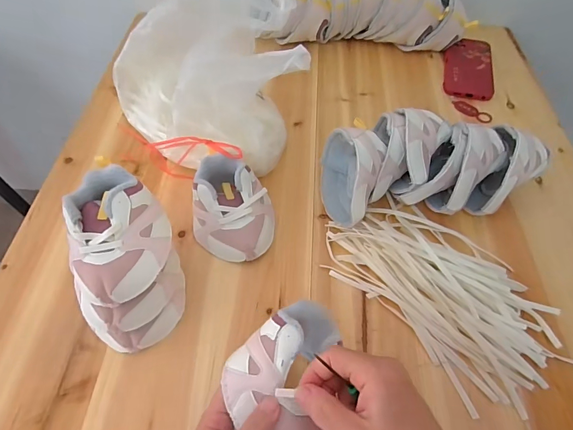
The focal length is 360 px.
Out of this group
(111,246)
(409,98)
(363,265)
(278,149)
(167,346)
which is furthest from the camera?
(409,98)

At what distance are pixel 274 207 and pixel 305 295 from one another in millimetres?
130

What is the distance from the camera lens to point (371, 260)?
43.3 cm

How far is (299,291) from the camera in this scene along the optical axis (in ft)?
1.402

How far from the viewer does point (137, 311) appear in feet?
1.212

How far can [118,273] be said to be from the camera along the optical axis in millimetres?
347

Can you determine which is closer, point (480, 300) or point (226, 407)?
point (226, 407)

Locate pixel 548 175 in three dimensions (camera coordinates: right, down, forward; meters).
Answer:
(0.380, -0.057, 0.524)

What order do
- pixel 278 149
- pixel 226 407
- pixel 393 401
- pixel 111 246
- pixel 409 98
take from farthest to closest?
pixel 409 98 → pixel 278 149 → pixel 111 246 → pixel 226 407 → pixel 393 401

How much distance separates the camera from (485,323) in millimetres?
386

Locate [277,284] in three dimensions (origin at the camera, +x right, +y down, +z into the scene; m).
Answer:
(-0.011, 0.082, 0.432)

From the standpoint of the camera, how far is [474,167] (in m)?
0.426

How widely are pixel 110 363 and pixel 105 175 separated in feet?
0.657

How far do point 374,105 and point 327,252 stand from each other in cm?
28.9

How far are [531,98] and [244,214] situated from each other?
54.0cm

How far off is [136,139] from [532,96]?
66.4 cm

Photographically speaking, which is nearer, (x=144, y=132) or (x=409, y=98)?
(x=144, y=132)

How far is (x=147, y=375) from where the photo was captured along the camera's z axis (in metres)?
0.379

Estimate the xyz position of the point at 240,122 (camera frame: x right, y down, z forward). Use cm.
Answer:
(-6.1, -12.3, 48.2)

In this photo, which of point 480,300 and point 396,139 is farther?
point 396,139

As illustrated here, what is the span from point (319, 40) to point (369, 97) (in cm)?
17.3

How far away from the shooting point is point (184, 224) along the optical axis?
48.4cm

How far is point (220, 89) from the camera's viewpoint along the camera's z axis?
0.464 meters
